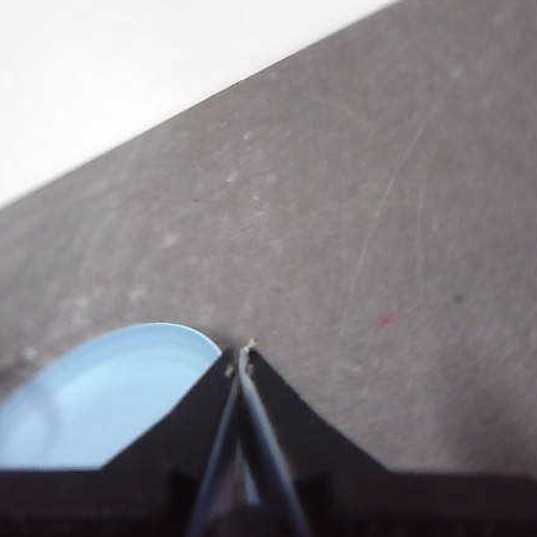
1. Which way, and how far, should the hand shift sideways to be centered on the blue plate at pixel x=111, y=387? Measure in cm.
8.1 cm left
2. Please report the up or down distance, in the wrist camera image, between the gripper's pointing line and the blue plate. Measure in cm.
13.4 cm down
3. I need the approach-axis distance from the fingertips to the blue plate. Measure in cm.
Approx. 18.4 cm
